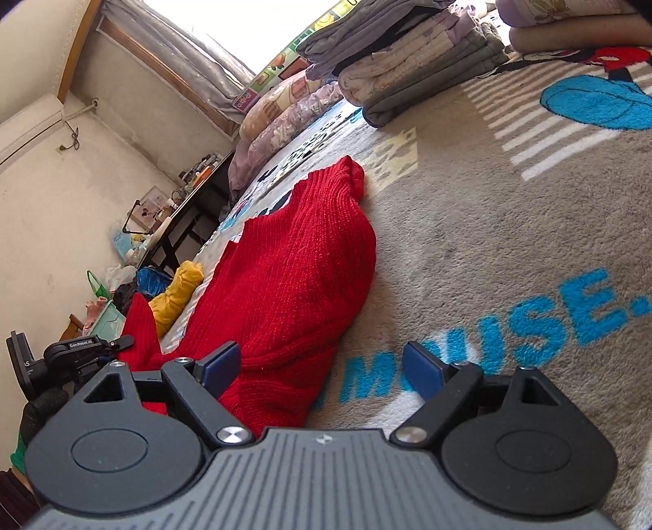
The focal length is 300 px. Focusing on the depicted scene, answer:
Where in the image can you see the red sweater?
[294,268]

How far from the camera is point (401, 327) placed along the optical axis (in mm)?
158

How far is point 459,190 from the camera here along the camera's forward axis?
0.194 metres

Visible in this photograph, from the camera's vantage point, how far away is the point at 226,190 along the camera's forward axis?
2213mm

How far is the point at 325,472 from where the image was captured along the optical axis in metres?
0.046

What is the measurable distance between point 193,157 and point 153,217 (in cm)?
54.8

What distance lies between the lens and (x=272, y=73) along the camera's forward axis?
1.460 m

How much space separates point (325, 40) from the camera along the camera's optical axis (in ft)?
1.139

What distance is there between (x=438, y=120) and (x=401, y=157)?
68 millimetres

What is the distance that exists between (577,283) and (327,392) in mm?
142

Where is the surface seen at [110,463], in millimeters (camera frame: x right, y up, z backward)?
(-40, -36, -39)

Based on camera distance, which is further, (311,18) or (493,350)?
(311,18)

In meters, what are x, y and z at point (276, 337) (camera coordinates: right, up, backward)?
(-0.026, -0.036, -0.171)

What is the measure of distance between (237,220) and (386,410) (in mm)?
807

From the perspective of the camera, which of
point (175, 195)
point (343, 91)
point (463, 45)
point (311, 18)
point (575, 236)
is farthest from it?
point (175, 195)

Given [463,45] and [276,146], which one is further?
[276,146]

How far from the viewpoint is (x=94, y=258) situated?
1.576 metres

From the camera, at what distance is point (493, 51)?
0.874ft
